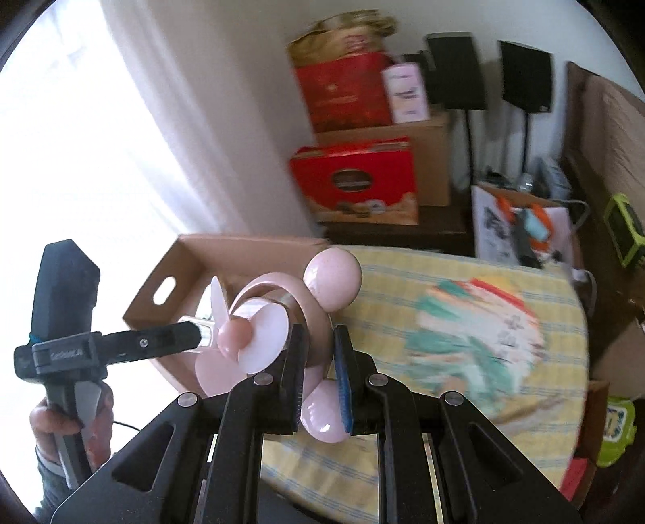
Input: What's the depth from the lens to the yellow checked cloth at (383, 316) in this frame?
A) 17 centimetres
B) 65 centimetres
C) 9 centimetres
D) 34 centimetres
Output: D
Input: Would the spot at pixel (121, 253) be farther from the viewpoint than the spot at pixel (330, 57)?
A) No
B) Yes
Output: A
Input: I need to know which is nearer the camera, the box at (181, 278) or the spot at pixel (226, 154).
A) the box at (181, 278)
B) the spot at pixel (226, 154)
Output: B
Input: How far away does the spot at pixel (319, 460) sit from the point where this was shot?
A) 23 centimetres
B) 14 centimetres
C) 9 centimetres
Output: A
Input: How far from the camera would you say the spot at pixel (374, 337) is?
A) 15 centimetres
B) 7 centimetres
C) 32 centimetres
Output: C
